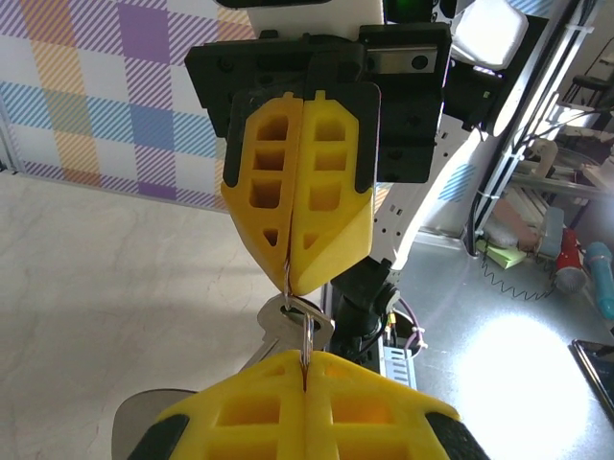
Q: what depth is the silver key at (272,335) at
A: 129 mm.
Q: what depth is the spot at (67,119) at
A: 778 mm.
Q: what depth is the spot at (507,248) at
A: 772 mm.
